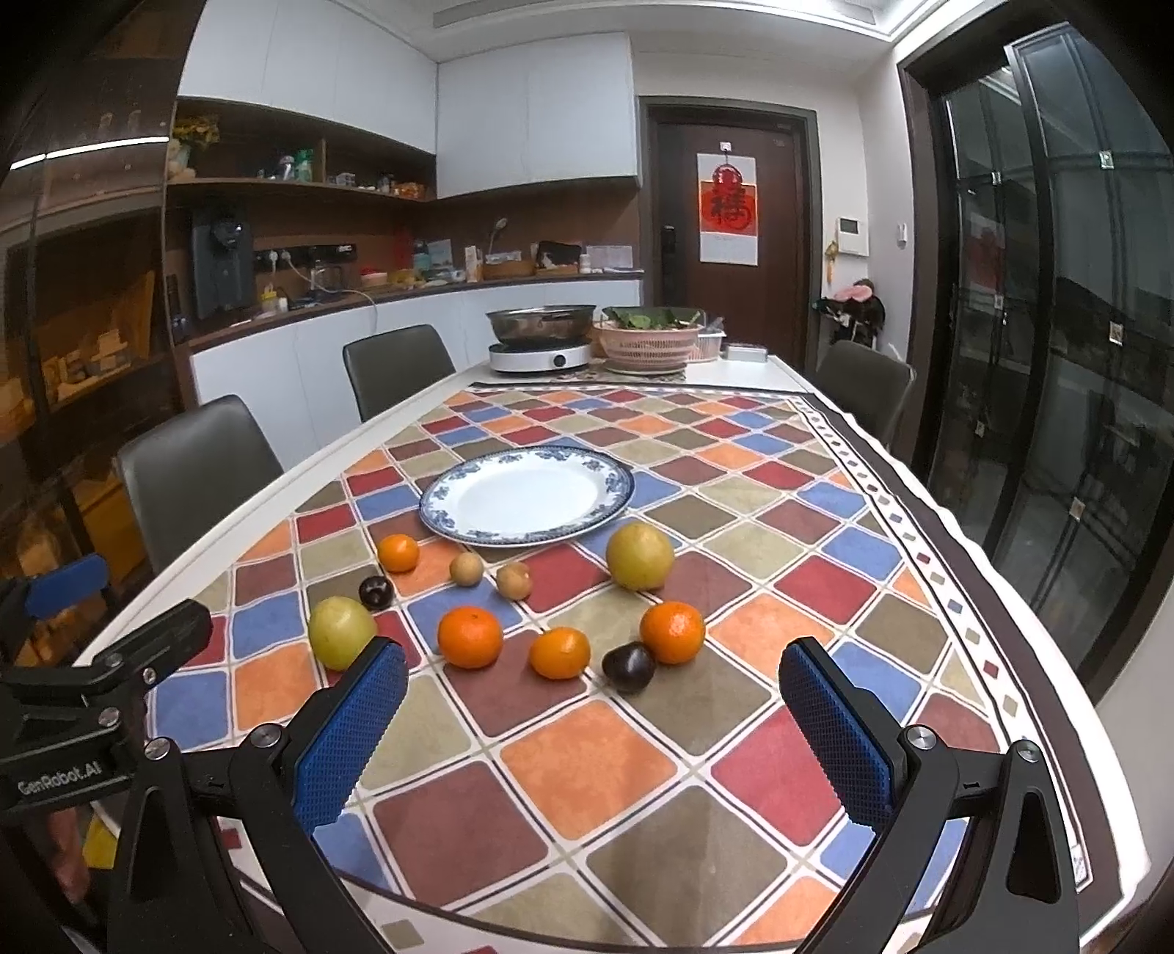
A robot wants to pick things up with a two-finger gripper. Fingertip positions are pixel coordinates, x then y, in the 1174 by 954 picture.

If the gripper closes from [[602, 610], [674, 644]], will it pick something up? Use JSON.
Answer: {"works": false, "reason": "finger_hits_object"}

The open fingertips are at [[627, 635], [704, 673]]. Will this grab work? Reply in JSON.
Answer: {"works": true}

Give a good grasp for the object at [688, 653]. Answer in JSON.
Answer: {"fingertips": [[625, 637], [701, 675]]}

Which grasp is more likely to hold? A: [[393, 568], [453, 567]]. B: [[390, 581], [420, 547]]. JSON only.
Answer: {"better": "B", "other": "finger_hits_object"}

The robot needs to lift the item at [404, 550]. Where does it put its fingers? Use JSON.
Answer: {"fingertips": [[373, 565], [430, 561]]}

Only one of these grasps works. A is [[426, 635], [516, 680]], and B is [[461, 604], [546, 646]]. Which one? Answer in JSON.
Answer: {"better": "A", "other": "slips"}

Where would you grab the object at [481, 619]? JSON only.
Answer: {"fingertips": [[428, 662], [521, 638]]}

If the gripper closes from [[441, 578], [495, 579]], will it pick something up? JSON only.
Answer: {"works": true}

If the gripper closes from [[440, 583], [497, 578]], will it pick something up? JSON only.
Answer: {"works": true}

